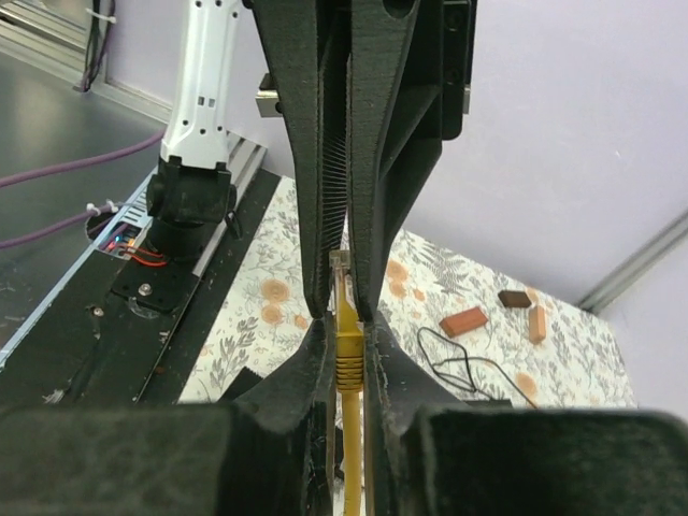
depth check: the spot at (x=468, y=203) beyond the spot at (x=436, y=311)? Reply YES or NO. YES
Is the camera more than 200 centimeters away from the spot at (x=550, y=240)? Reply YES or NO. NO
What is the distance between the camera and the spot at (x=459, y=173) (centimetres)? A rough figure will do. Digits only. 81
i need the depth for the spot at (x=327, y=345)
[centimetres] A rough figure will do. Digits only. 11
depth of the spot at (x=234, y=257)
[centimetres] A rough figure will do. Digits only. 64
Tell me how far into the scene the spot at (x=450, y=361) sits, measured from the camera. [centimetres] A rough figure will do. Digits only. 66
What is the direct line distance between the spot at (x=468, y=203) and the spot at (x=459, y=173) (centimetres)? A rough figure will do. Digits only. 7
